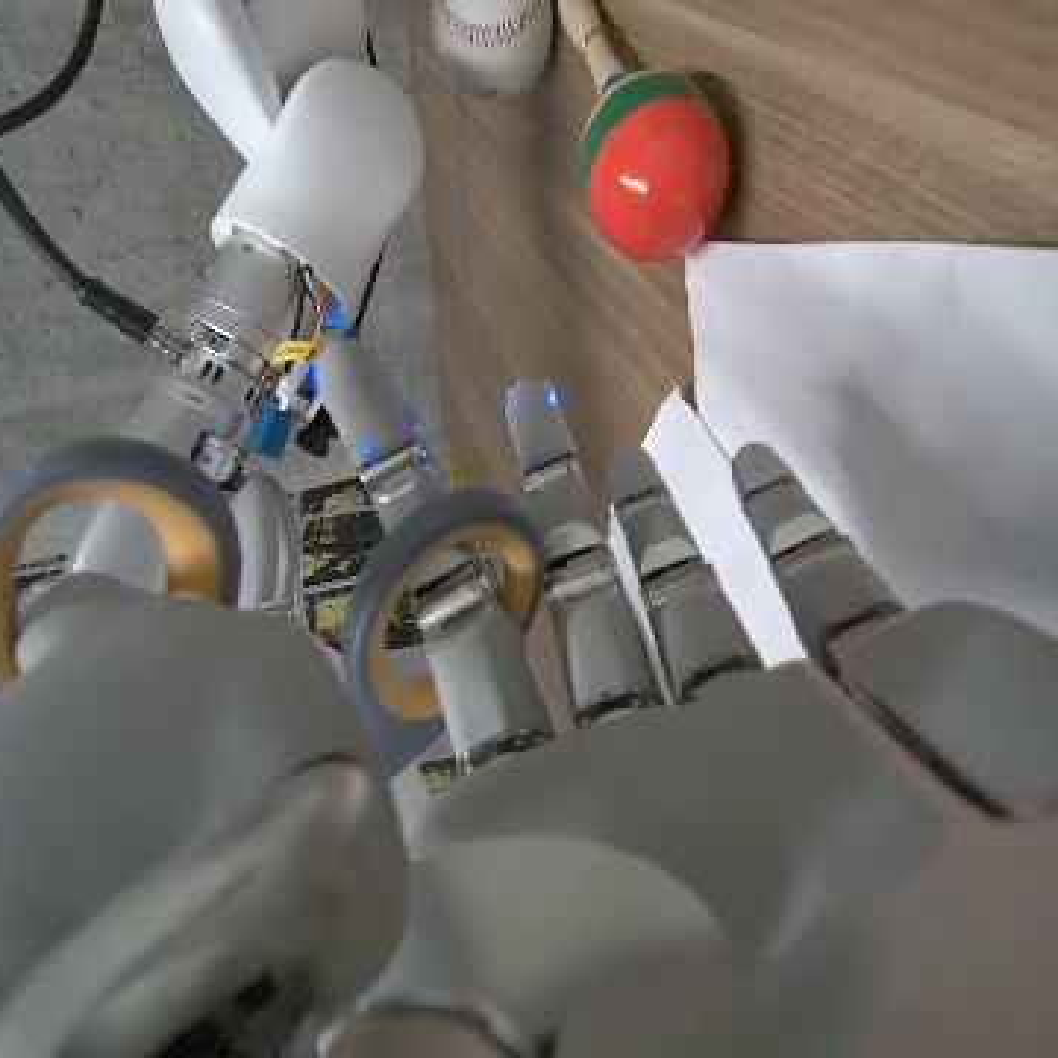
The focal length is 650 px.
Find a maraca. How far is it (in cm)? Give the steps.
Location: (650, 166)
Endpoints: (583, 134), (717, 117)
Size in the image = √((717 - 583)² + (134 - 117)²) = 135 px
True size ≈ 4.9 cm
Distance = focal length × true size / size in the image = 650 × 4.9 / 135 = 23.6 cm
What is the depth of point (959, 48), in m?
0.166
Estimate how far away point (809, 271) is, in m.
0.224
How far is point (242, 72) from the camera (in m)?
0.334
